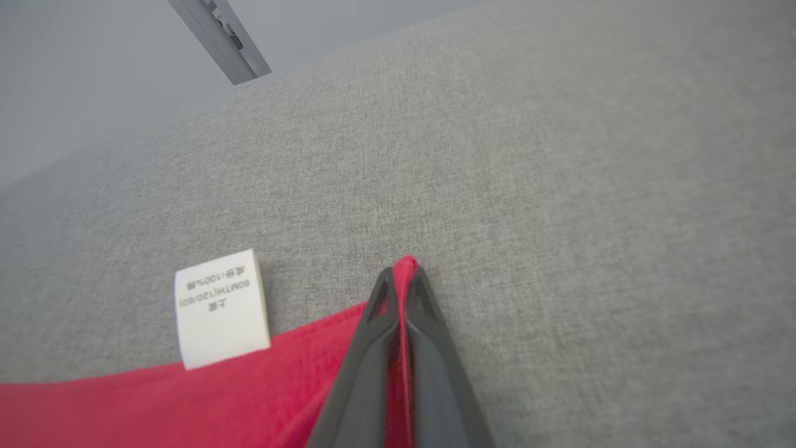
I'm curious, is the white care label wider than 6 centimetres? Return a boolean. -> false
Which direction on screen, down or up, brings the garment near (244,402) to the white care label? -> up
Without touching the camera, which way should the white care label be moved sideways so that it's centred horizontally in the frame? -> right
